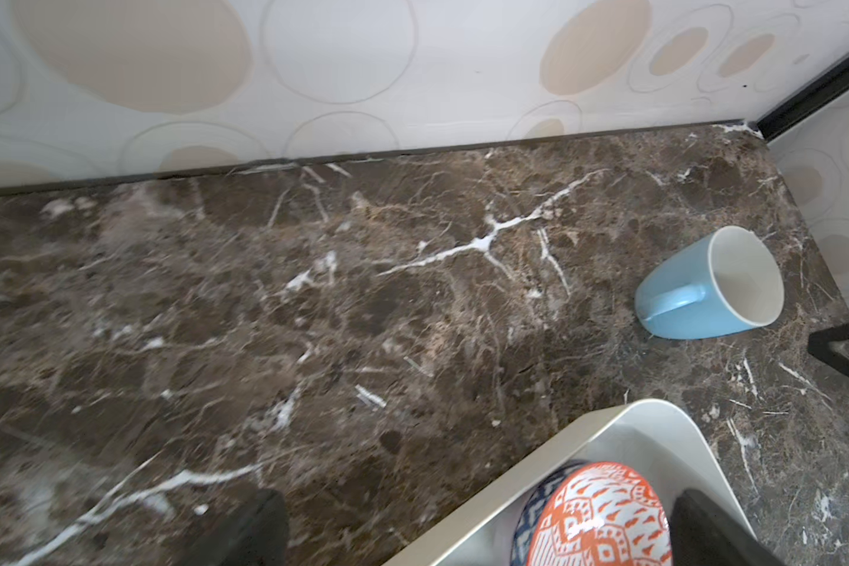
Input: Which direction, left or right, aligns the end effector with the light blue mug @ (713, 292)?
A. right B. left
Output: A
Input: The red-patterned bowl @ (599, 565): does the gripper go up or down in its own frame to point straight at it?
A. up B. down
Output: B
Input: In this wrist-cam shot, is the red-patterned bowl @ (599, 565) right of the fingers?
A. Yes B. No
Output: A
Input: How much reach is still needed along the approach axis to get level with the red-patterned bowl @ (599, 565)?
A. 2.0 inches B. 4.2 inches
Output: B
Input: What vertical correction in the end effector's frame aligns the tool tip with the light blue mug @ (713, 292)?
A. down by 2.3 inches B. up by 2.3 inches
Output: A
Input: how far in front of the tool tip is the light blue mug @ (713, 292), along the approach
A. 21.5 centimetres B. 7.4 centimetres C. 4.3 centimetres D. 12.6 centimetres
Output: A
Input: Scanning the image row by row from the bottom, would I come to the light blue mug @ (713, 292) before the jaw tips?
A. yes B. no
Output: B
